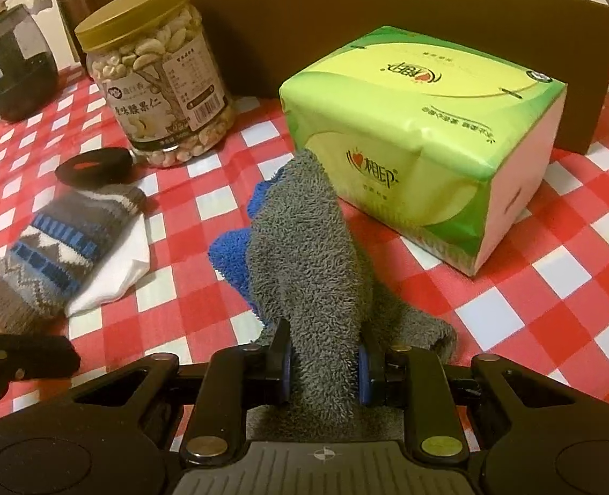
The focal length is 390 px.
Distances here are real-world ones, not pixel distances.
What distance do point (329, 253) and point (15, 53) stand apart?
23.16 inches

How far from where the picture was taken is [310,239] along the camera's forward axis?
134 millimetres

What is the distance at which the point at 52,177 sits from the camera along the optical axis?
0.35m

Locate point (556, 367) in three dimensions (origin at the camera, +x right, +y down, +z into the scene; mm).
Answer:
(120, 59, 159)

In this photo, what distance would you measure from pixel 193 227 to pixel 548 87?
0.766ft

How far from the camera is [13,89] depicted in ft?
1.40

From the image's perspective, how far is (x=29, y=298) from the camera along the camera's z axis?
215mm

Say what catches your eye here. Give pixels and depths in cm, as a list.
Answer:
- grey cloth (308, 250): 13.2 cm
- open brown box (405, 19): 23.0 cm
- green tissue pack (410, 132): 16.2 cm

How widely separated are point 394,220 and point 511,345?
9.2 cm

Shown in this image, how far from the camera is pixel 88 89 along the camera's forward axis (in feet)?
1.54

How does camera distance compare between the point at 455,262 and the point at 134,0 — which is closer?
the point at 455,262

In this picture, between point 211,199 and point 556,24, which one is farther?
point 211,199

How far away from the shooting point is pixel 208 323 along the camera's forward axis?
217 millimetres

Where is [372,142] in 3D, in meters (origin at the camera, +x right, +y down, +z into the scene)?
(0.032, -0.049, 0.183)

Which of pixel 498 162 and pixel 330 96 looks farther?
pixel 330 96

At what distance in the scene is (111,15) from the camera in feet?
0.73

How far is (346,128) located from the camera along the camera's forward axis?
7.47 inches

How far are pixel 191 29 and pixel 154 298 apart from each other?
7.63 inches
